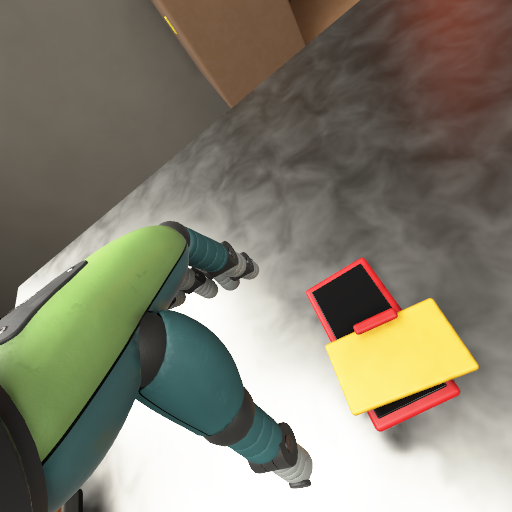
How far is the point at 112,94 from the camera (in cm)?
129.7

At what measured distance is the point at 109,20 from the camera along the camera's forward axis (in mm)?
1141

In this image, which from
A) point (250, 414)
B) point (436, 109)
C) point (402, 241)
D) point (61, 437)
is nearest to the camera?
point (61, 437)

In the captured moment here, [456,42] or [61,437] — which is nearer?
[61,437]

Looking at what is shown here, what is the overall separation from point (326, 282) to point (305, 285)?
0.094 feet

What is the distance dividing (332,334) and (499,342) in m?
0.13

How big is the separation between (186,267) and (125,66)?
1.43 meters

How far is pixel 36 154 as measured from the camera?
1.34m

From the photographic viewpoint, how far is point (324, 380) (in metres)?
0.31

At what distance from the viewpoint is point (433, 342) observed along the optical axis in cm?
26.1

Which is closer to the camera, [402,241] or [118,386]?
[118,386]

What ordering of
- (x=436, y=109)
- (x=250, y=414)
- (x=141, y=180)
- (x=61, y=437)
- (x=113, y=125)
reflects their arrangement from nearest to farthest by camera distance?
(x=61, y=437)
(x=250, y=414)
(x=436, y=109)
(x=113, y=125)
(x=141, y=180)

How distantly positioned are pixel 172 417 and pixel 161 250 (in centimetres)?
5.5

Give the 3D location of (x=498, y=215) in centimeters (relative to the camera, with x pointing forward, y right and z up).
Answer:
(29.9, 22.5, 3.8)

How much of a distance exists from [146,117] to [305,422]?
4.711ft

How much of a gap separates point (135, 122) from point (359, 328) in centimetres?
142.3

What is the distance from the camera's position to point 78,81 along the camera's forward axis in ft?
4.03

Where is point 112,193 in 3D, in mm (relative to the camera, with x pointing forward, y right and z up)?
(1580, -703, 306)

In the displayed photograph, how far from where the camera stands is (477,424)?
239 millimetres

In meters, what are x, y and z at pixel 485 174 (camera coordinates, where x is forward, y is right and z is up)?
(0.323, 0.230, 0.082)

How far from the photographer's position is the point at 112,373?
77 mm

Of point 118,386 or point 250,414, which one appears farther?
point 250,414

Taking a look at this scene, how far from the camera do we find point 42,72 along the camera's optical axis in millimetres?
1170
